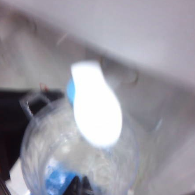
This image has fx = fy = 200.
The distance between the lens and point <95, 47> is 85 mm.
The z-distance from the camera to the vertical switch at pixel <96, 109> is 87 mm.
In camera coordinates, point <48, 65> has a depth of 220 mm.
